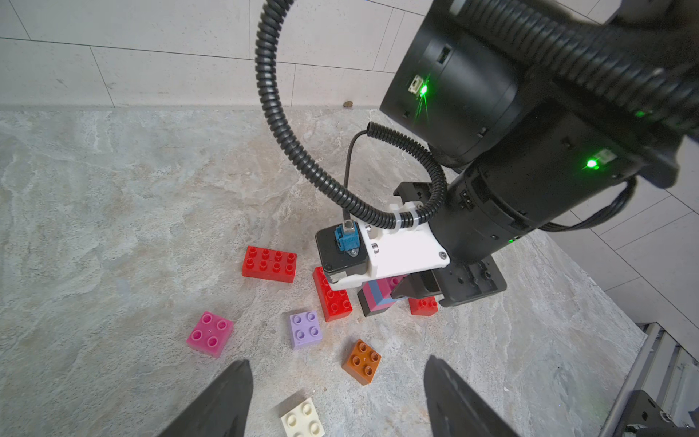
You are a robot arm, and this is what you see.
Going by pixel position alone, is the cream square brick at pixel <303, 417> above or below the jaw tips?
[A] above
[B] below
B

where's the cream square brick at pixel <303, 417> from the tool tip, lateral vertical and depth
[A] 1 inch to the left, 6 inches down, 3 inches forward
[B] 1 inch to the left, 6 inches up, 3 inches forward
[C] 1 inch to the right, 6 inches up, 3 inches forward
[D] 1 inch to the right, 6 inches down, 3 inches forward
A

